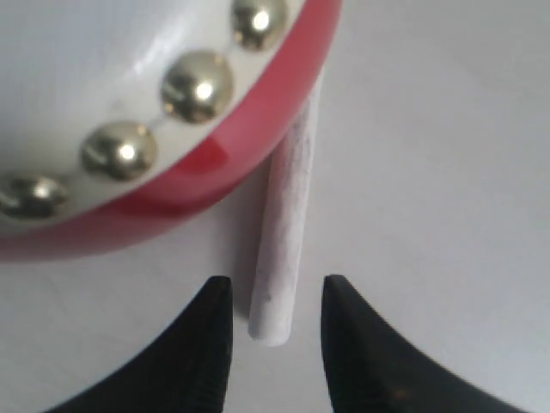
If the red drum drifted to the left in the image and the drumstick didn't move, would the two get closer horizontally? Answer: no
Would the NumPy slice img[:, img.shape[1] // 2:] include the red drum? Answer: no
Starting at the camera, which would the arm touch after the shorter straight move, the red drum or the drumstick? Answer: the red drum
If two balls were rolled at equal speed straight from the camera, one to the red drum and one to the drumstick, which object would be hit first, the drumstick or the red drum? Answer: the red drum
